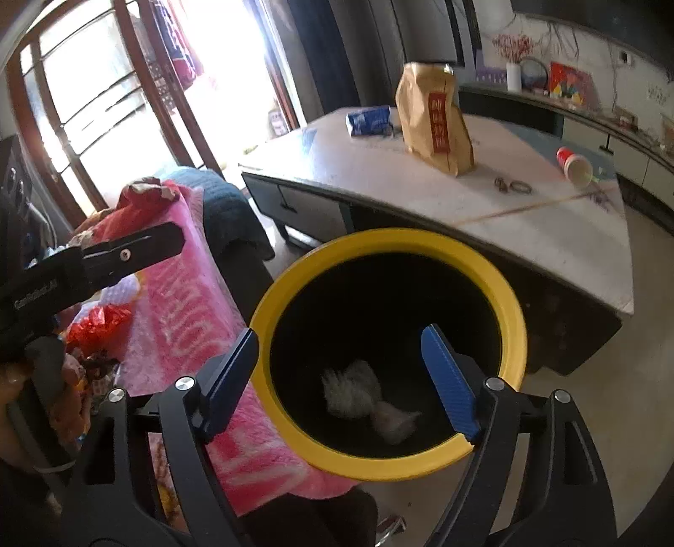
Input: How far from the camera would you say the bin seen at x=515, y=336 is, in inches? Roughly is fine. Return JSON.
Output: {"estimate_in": 7}
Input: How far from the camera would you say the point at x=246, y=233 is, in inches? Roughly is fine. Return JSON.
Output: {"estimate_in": 29}
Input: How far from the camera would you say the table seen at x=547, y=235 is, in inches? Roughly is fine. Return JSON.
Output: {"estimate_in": 13}
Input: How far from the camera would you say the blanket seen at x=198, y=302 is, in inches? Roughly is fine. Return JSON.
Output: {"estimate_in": 10}
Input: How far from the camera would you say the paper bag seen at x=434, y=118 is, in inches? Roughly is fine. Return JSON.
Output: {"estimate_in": 18}
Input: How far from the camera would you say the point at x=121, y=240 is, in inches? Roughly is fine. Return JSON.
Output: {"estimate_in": 4}
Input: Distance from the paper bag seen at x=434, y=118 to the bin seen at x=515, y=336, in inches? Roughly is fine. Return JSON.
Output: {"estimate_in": 18}
